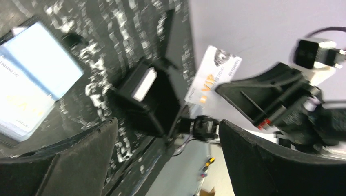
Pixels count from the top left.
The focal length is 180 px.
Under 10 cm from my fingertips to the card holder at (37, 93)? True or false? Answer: False
